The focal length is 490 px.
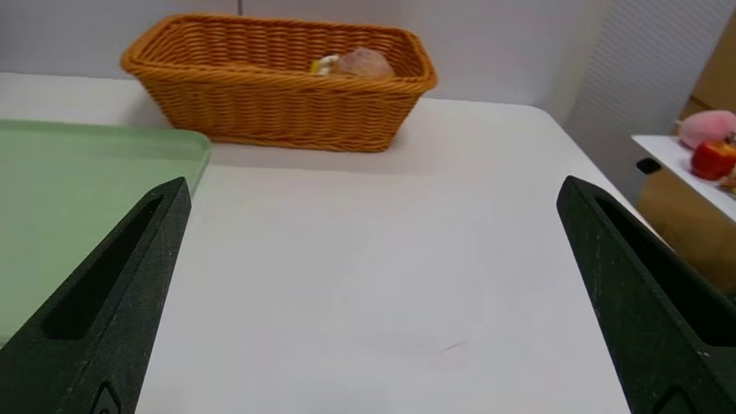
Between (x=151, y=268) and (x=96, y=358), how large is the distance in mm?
29

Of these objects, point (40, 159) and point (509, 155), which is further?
point (509, 155)

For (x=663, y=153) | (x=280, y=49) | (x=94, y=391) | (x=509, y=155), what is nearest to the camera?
(x=94, y=391)

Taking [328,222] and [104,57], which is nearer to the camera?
[328,222]

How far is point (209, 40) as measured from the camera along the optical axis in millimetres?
576

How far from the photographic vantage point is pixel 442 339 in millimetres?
304

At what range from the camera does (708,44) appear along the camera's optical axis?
1.422 m

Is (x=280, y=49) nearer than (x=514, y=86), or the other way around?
(x=280, y=49)

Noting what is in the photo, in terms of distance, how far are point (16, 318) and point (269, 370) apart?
0.157 meters

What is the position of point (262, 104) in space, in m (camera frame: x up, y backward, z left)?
(0.096, -0.449, 0.100)

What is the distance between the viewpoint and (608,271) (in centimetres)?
10.9

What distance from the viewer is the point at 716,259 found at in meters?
1.835

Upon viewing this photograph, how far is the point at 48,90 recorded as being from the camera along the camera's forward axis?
55.9cm

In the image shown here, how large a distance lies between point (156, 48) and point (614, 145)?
1.472 meters

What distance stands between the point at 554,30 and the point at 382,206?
1.210ft

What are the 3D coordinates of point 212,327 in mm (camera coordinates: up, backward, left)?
(-73, -287, 95)

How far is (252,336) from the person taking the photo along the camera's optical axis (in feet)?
0.937

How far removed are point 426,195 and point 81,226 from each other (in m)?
0.289

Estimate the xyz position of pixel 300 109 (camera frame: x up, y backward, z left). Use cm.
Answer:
(9.2, -45.5, 6.4)

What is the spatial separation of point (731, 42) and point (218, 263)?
3.532m

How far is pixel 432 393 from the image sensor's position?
268 millimetres

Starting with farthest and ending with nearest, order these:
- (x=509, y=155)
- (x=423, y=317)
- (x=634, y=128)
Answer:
(x=634, y=128) → (x=509, y=155) → (x=423, y=317)

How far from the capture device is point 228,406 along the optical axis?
0.244m
